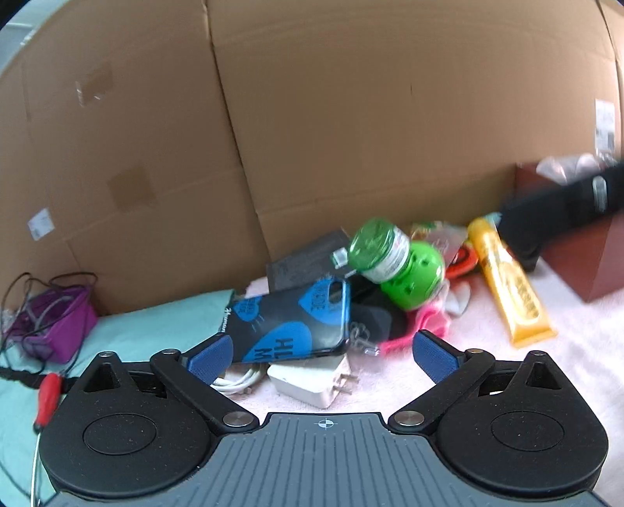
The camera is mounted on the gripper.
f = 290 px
[request] Tell me how far into the scene the surface at (190, 375) sits, measured from the camera.
a) 13.1 centimetres b) 7.7 centimetres
[reply] b
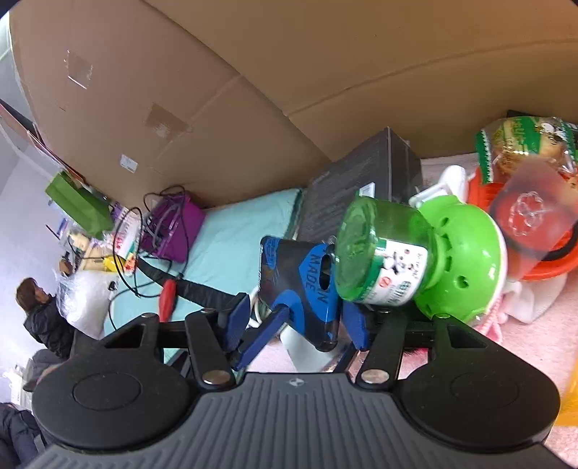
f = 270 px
[request] Tell me how far into the scene the surface at (157, 55) sits, measured from the camera.
a) 28.3 centimetres b) 19.6 centimetres
[reply] b
